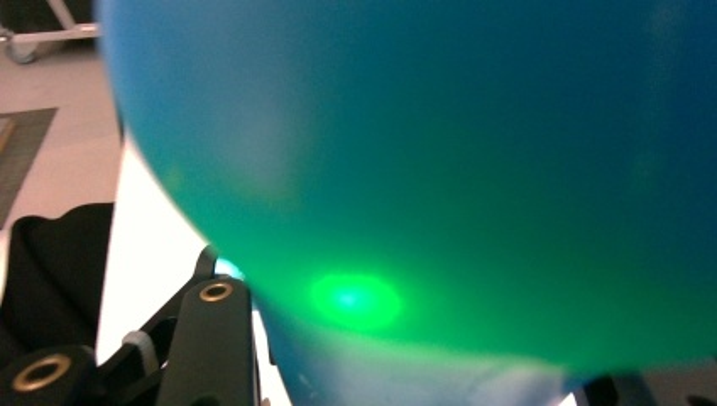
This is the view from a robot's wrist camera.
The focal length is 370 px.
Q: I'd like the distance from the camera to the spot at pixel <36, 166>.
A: about 1.321 metres
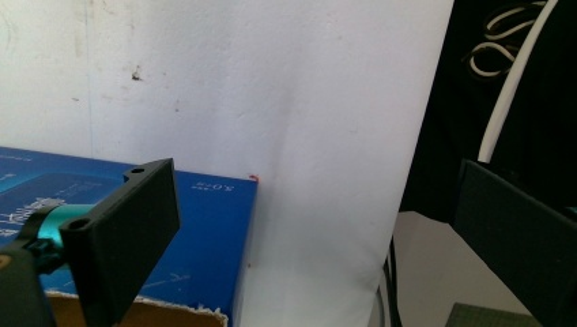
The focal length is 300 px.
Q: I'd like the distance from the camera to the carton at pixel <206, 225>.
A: about 0.192 metres
